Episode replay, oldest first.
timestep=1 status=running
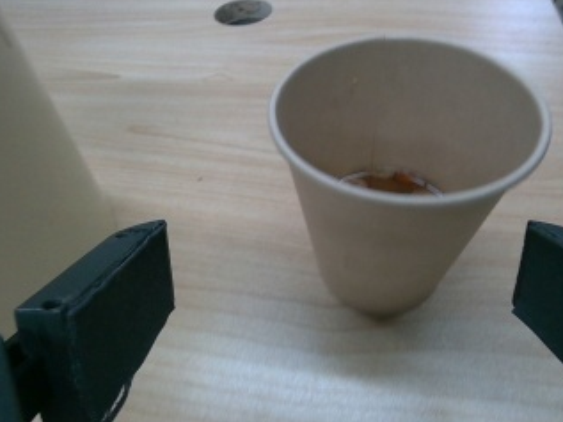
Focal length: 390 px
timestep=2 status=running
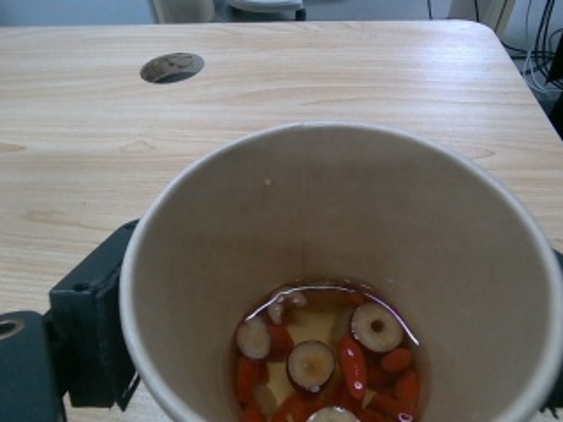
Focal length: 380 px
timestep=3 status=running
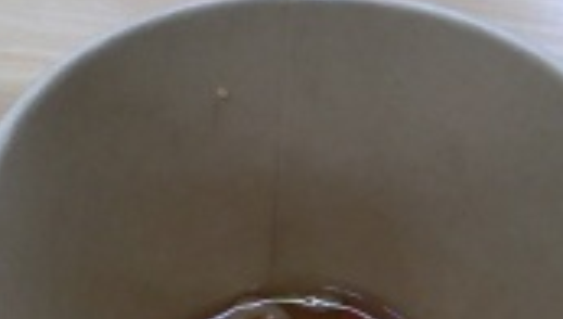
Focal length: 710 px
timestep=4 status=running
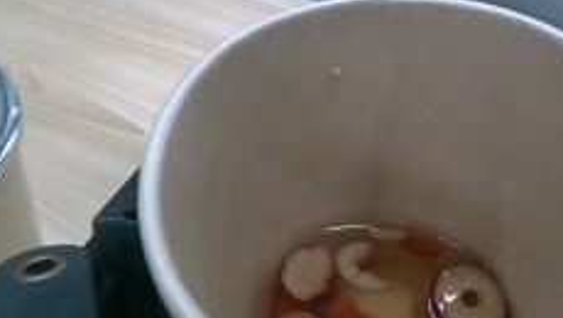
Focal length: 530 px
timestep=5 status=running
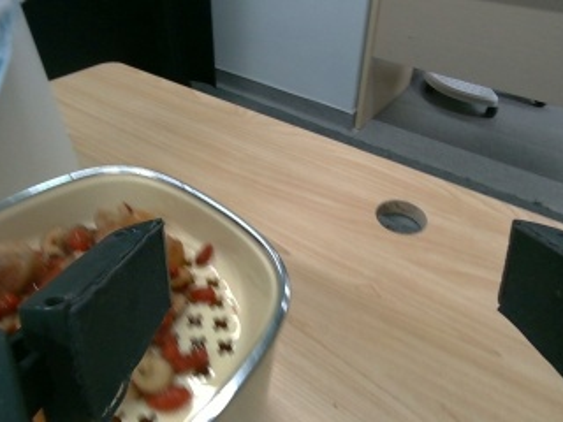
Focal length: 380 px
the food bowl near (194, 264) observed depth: 0.188 metres.
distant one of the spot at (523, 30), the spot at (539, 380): The spot at (523, 30).
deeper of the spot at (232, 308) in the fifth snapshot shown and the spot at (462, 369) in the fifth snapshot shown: The spot at (462, 369) in the fifth snapshot shown.
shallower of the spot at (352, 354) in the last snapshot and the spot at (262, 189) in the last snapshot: The spot at (352, 354) in the last snapshot.
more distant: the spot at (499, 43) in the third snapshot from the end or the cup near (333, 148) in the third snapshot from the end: The cup near (333, 148) in the third snapshot from the end.
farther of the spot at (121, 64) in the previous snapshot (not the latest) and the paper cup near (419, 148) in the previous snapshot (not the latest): The spot at (121, 64) in the previous snapshot (not the latest).
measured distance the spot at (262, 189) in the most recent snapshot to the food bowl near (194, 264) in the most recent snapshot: 0.221 metres.
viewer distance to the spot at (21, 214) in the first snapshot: 0.132 metres.
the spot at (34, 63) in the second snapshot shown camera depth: 0.318 metres.
